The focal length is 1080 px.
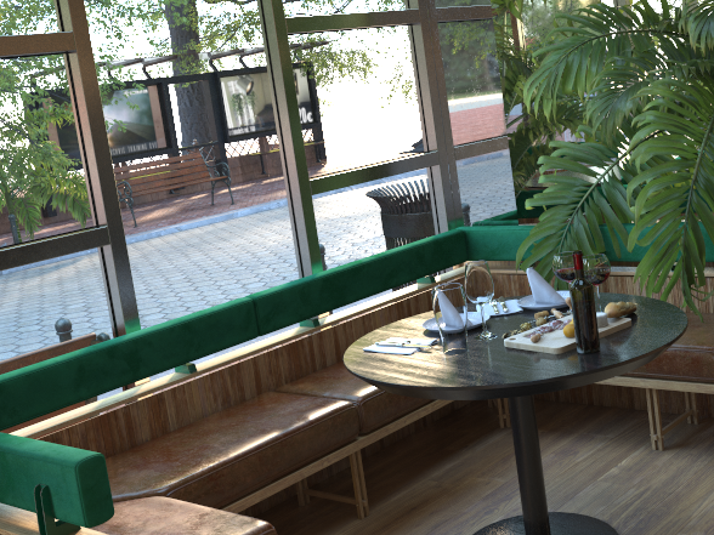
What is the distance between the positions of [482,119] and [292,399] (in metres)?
1.81

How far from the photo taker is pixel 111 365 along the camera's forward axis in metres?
3.78

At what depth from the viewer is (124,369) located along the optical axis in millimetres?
3822

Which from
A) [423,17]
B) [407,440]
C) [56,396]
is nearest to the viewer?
[56,396]

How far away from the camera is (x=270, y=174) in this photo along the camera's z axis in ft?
15.0

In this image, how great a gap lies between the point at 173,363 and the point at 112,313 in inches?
11.7

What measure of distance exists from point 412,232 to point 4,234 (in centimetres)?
213

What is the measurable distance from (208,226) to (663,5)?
7.95ft

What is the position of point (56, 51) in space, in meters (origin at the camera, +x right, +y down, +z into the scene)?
(-1.04, -0.75, 3.77)

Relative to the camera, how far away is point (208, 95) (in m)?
4.33

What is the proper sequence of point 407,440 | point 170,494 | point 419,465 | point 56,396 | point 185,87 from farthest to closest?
point 407,440
point 419,465
point 185,87
point 56,396
point 170,494

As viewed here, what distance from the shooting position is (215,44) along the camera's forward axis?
14.3 feet

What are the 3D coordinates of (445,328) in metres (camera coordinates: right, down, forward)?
(0.27, 0.18, 3.28)

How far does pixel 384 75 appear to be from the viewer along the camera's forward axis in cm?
510

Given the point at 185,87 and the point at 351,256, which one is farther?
the point at 351,256

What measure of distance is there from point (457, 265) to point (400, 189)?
1.50 ft

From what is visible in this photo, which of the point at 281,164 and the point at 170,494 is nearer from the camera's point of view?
the point at 170,494

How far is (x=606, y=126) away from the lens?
4.60 metres

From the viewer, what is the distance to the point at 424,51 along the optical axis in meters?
5.22

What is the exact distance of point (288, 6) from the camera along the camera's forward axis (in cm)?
464

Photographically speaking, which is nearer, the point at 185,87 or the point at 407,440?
the point at 185,87

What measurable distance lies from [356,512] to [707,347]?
146 centimetres

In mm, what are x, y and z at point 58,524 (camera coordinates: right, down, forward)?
(-712, 616, 2656)
